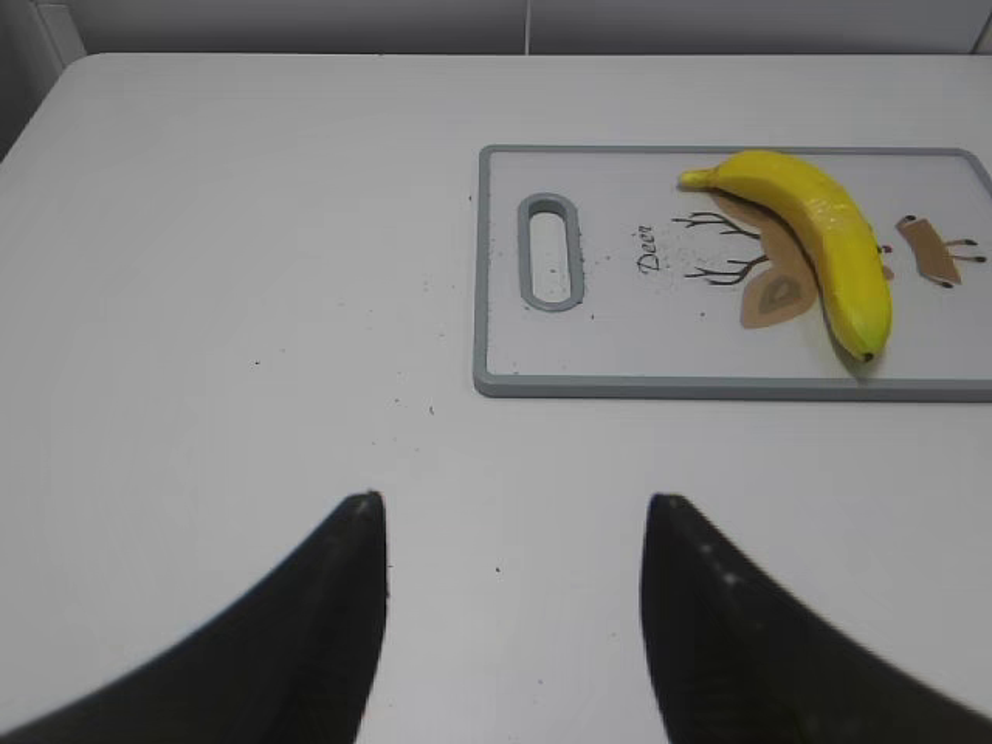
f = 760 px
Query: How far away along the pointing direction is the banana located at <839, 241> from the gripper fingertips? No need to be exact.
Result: It's 35 cm.
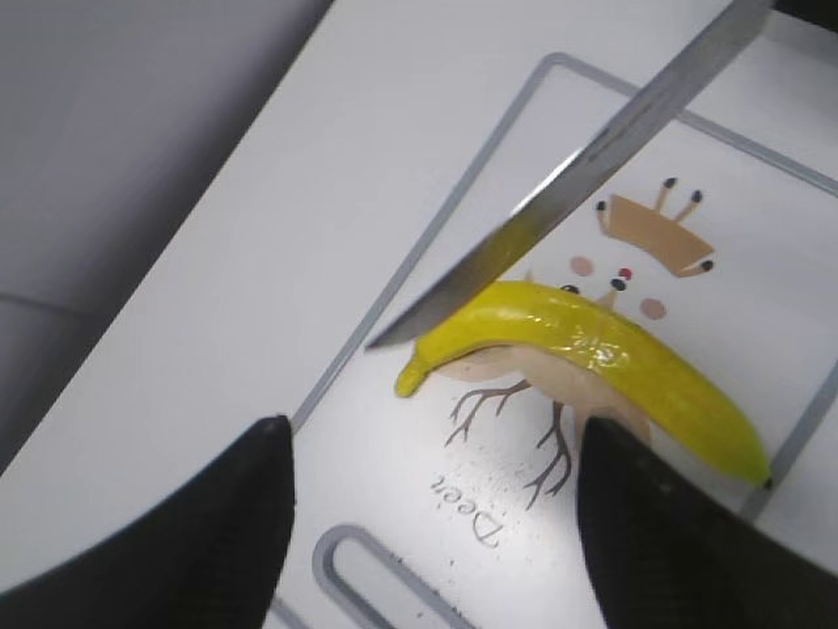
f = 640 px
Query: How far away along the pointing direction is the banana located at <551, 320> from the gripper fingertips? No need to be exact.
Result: It's 20 cm.
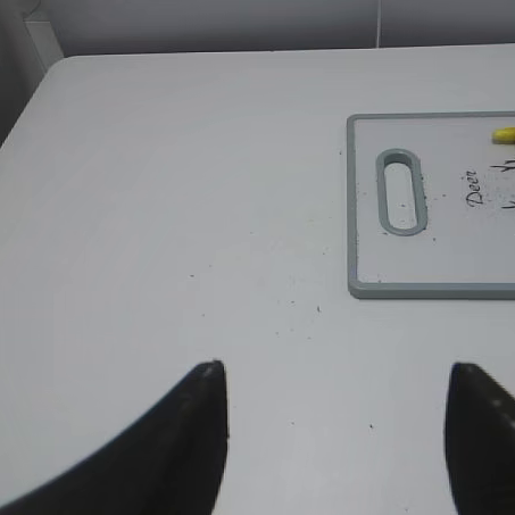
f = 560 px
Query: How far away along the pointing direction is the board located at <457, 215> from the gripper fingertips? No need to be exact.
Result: It's 35 cm.
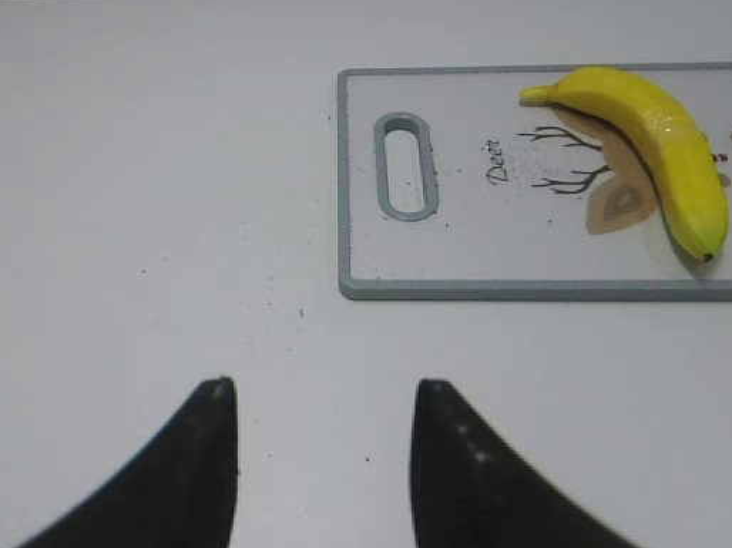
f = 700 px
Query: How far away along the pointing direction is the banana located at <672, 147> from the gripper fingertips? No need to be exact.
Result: It's 35 cm.
